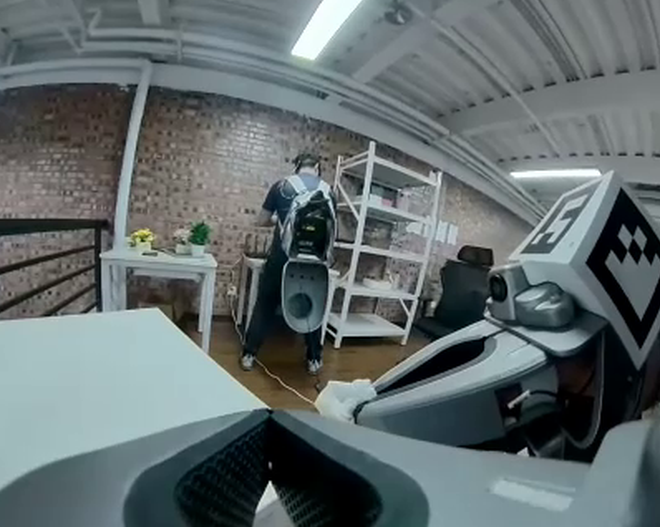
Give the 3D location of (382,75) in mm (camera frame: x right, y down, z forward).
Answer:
(677, -2144, 2612)

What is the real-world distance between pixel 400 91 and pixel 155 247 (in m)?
3.359

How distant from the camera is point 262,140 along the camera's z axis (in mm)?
2430

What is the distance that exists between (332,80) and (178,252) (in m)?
2.184

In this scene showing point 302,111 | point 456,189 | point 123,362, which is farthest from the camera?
point 456,189

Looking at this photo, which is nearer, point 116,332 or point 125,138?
point 116,332

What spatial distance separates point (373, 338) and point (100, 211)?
3.230 metres

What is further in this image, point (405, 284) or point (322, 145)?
point (405, 284)

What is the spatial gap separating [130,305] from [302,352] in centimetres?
178.9

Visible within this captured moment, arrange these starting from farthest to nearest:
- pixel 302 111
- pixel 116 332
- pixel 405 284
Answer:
1. pixel 405 284
2. pixel 302 111
3. pixel 116 332

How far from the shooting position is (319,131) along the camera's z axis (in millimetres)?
2720

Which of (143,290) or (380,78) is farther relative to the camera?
(380,78)

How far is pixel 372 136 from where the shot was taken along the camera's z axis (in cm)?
302.4

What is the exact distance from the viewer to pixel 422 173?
357.1cm

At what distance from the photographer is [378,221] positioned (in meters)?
3.206

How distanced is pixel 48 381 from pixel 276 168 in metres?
2.625

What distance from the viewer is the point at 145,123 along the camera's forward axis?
72.44 inches

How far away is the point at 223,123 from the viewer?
2211 mm

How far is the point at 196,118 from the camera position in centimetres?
207.7

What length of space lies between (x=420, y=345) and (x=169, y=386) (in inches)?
122.72

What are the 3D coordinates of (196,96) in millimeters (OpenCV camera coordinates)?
(-1225, -1712, 2045)

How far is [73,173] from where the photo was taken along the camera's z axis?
154.5 cm

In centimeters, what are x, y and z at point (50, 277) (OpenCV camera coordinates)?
(-269.2, 5.7, 151.2)
